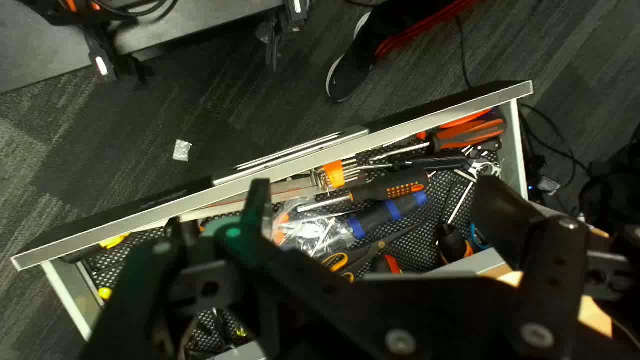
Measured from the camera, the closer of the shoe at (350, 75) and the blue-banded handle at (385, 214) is the blue-banded handle.
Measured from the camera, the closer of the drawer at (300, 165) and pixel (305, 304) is pixel (305, 304).
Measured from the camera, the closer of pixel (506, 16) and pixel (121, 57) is pixel (121, 57).
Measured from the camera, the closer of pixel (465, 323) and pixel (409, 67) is pixel (465, 323).
